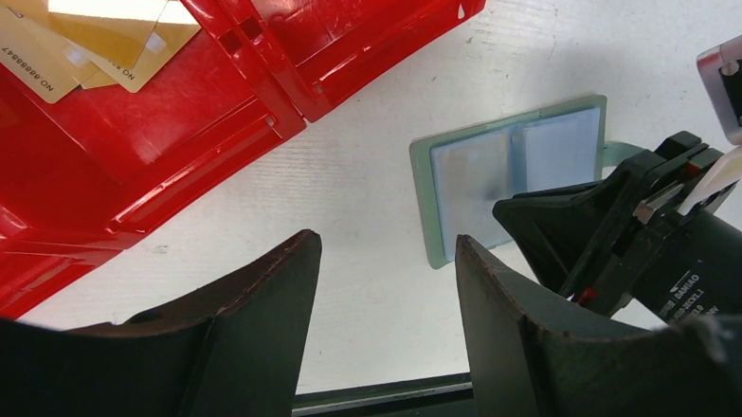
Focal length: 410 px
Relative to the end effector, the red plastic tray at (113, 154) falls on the left.
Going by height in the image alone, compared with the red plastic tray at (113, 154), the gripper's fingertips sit lower.
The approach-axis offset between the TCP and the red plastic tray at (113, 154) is 77 mm.
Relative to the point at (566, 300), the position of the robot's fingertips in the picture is higher.
